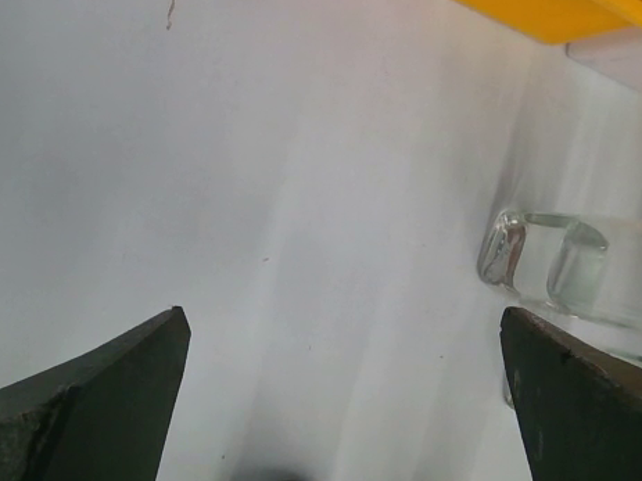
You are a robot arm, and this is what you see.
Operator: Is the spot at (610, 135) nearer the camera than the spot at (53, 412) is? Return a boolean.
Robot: false
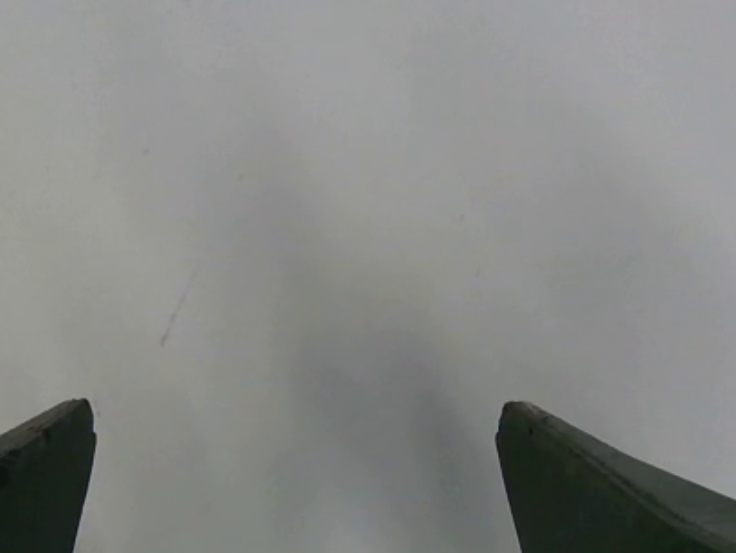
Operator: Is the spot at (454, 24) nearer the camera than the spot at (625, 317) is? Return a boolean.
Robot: false
